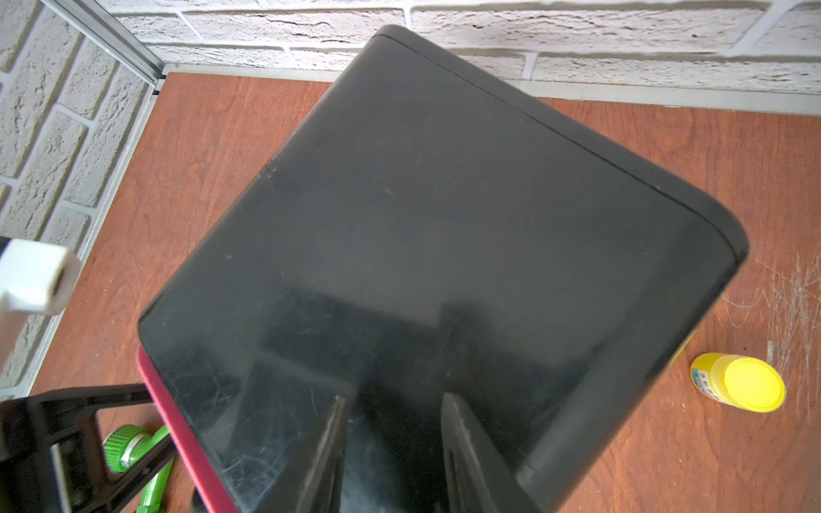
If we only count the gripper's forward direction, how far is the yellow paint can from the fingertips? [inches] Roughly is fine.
3

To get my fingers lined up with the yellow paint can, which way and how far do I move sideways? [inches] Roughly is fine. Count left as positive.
-9

